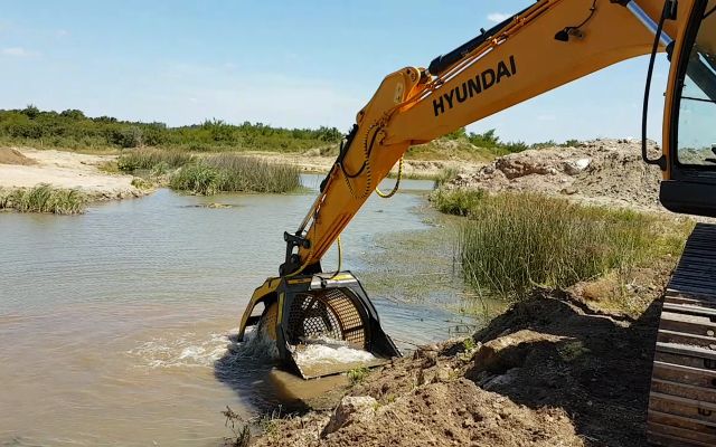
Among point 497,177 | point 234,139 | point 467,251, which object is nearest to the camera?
point 467,251

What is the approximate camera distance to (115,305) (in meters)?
9.22

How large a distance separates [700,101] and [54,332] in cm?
682

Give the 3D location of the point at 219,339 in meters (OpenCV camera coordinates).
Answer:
(-1.49, 1.25, 7.85)

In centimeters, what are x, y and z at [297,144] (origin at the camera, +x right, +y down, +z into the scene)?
(-474, -614, 5662)

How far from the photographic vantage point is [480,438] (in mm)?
3457

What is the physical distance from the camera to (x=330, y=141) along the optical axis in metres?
58.1

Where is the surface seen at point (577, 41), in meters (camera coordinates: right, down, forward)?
(1.40, -1.16, 4.64)

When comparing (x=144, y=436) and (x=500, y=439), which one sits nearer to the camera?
(x=500, y=439)

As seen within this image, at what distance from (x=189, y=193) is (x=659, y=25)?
73.1ft

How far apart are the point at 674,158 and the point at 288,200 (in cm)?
2063

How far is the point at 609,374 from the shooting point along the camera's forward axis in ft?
13.7

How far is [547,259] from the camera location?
9273mm

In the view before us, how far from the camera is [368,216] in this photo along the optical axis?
20.4 metres

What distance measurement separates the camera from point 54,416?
575 centimetres

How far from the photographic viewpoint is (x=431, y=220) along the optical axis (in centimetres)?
1961

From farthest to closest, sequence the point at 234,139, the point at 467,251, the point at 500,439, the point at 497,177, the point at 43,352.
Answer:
the point at 234,139 > the point at 497,177 > the point at 467,251 > the point at 43,352 > the point at 500,439

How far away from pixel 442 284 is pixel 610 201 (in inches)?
459

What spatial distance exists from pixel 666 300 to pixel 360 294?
381 centimetres

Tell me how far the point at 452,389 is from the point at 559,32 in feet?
7.84

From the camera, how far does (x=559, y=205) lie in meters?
11.2

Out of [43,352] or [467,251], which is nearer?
[43,352]

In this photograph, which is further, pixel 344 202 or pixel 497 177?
pixel 497 177
